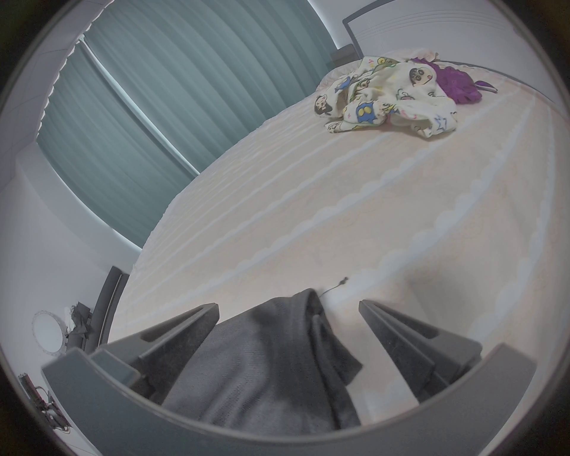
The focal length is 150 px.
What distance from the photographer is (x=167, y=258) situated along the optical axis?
1.187 ft

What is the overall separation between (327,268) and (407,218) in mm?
80

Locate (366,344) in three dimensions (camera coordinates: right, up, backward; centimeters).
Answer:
(5.2, -7.3, -7.6)

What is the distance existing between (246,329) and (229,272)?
0.303 ft

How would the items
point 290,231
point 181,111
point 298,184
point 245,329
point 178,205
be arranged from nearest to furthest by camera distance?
1. point 245,329
2. point 290,231
3. point 298,184
4. point 178,205
5. point 181,111

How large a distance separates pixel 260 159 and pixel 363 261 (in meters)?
0.384

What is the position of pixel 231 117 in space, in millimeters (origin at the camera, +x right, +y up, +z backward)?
(-469, 970, -1131)

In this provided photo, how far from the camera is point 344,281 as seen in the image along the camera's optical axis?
0.109 metres

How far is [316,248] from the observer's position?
141 millimetres

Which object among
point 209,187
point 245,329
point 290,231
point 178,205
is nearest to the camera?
point 245,329

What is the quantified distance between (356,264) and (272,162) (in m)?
0.300

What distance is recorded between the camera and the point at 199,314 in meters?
0.070

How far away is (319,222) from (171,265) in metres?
0.358

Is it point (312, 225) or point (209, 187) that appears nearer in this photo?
point (312, 225)

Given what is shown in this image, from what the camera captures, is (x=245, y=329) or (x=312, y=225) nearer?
(x=245, y=329)

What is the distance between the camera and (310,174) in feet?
0.724

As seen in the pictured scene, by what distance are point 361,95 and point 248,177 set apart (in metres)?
0.298

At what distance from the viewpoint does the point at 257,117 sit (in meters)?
1.178

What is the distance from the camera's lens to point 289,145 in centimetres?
35.1

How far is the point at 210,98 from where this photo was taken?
977 mm

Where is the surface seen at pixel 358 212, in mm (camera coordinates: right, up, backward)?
(71, 15, -138)

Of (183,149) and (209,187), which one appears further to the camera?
(183,149)

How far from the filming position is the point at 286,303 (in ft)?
0.374
